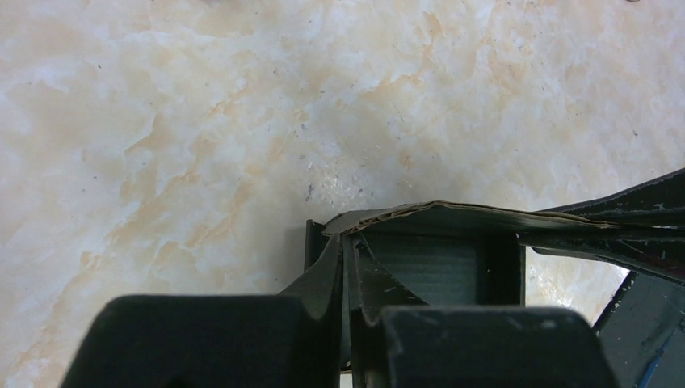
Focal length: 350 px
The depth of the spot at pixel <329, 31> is 0.237 metres.
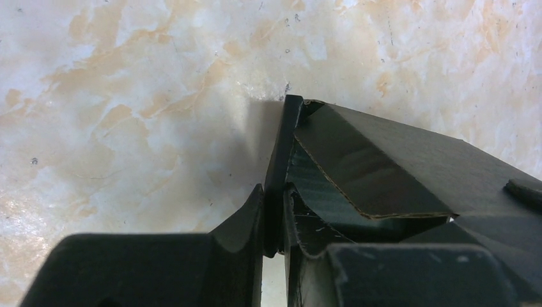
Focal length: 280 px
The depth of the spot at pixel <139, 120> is 0.128 metres.
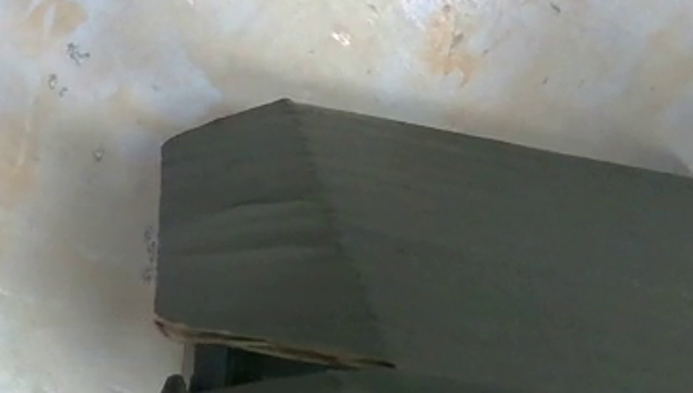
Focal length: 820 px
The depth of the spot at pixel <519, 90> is 0.180 metres.
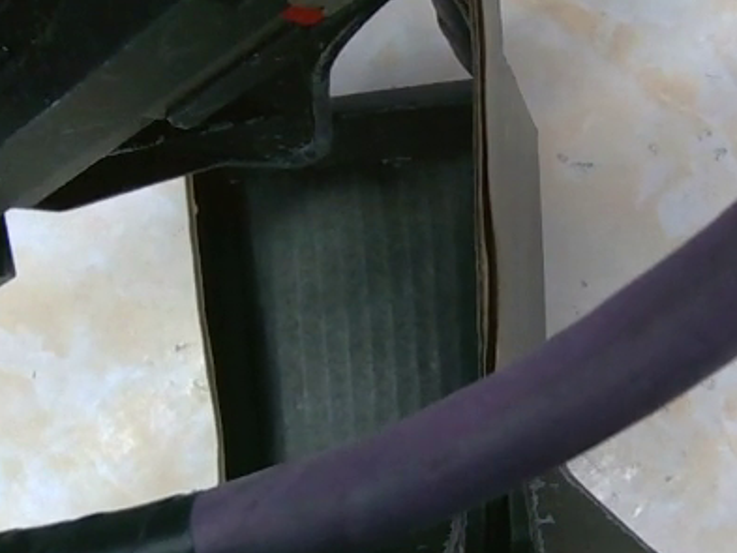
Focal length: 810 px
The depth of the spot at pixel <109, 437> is 0.244 metres.
